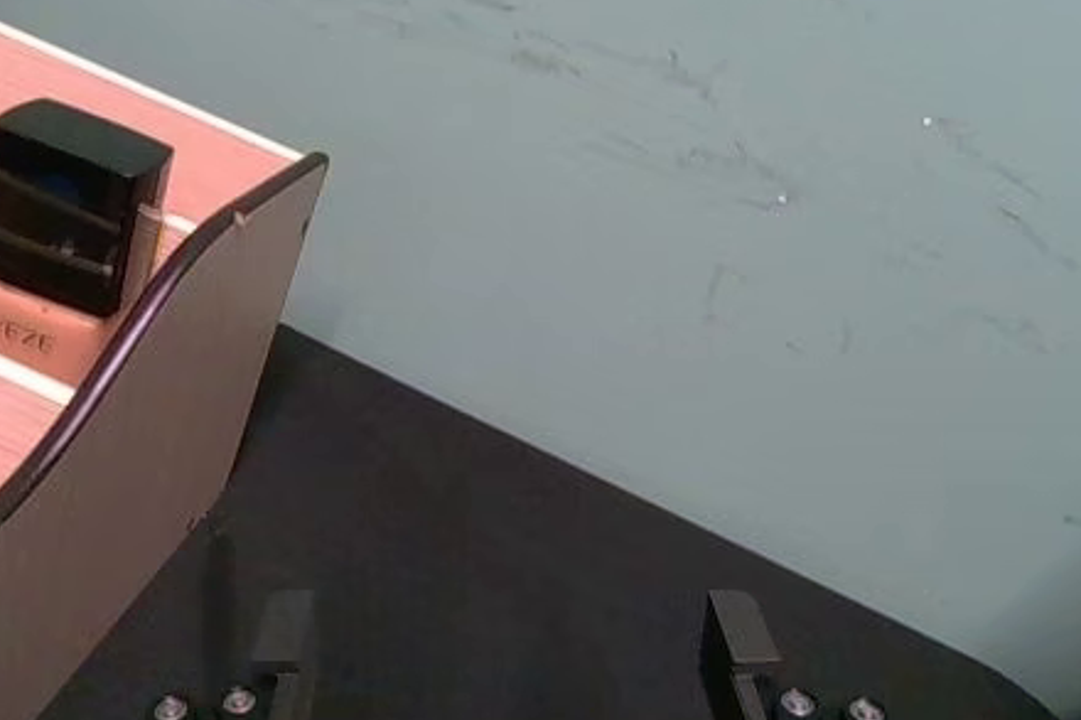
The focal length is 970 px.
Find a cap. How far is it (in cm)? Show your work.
Position in the image: (70, 178)
Opposite edges: (36, 295), (96, 116)
Apparent size = √((96 − 36)² + (295 − 116)²) = 189 px
Physical size ≈ 4.6 cm
Depth = focal length × physical size ÷ apparent size = 970 × 4.6 ÷ 189 = 23.6 cm
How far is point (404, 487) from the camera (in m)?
0.399
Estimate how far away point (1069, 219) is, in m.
0.384
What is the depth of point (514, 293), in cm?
46.0
